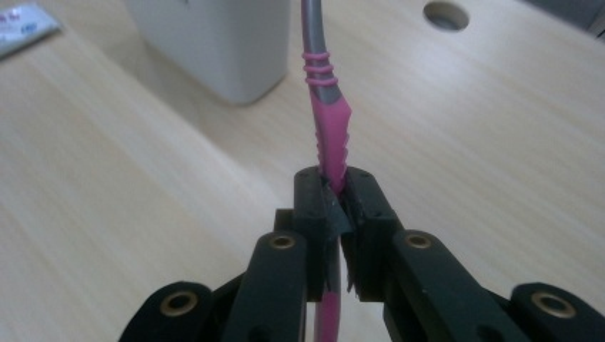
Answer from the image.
From the camera's point of view, which is nearer: the white holder cup at pixel (x=213, y=43) or the toothbrush at pixel (x=328, y=134)? Answer: The toothbrush
Pixel (x=133, y=54) or pixel (x=405, y=292): which one is nearer the camera? Answer: Pixel (x=405, y=292)
Let me know the depth of pixel (x=256, y=217). Report lengths in inches. Answer: Approx. 8.9 inches
Estimate the distance between the camera and pixel (x=112, y=302). Report lengths in inches. Answer: Approx. 7.8 inches
I want to know how far pixel (x=405, y=258) is from the camera. Report lengths in inches. Answer: Approx. 2.5 inches
For this image, determine the depth of pixel (x=74, y=161). Report lengths in inches. Answer: Approx. 9.3 inches
What's the camera depth reading for pixel (x=341, y=70)? Report lengths in inches. Answer: Approx. 11.4 inches
